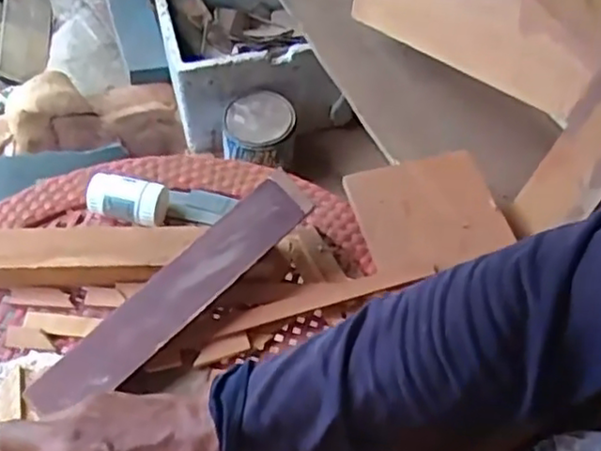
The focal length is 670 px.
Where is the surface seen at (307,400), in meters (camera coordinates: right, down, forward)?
(0.004, 0.106, 0.406)

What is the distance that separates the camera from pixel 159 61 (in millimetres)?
1744

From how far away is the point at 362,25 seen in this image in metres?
0.92

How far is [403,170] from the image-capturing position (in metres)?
0.77

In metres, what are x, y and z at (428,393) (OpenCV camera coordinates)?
(0.074, 0.097, 0.388)

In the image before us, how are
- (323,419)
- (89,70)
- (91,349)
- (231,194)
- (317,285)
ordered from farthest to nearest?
1. (89,70)
2. (231,194)
3. (317,285)
4. (91,349)
5. (323,419)

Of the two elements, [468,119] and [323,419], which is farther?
[468,119]

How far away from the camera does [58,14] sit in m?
1.87

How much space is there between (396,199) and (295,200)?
13.3 centimetres

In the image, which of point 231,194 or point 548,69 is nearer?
point 548,69

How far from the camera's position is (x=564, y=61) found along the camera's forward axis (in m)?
0.59

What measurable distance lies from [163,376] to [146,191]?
0.639ft

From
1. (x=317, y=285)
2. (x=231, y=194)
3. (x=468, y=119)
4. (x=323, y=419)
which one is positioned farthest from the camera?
(x=468, y=119)

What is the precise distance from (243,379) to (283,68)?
117.2cm

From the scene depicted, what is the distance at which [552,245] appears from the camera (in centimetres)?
37.0

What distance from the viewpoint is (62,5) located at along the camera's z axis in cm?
186.1

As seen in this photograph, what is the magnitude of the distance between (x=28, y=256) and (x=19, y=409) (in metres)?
0.15

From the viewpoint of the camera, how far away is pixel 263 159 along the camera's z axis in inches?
58.66

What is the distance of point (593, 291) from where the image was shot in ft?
1.09

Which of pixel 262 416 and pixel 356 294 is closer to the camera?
pixel 262 416

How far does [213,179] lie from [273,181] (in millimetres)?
123

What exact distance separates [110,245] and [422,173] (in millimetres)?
353

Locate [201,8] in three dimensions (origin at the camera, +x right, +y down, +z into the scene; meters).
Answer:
(-0.238, -0.520, 1.608)
